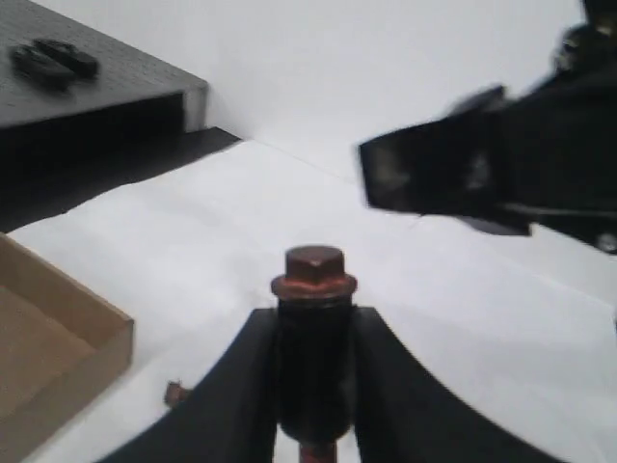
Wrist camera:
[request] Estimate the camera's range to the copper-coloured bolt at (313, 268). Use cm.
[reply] 10.8 centimetres
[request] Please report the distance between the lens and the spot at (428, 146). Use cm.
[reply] 11.8 centimetres
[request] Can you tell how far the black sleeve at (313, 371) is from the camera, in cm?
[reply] 10.6 centimetres
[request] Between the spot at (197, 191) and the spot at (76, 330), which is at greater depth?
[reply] the spot at (197, 191)
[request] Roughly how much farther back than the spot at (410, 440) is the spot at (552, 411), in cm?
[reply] 38.3 centimetres
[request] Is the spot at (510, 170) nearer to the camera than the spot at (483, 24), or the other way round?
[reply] the spot at (510, 170)
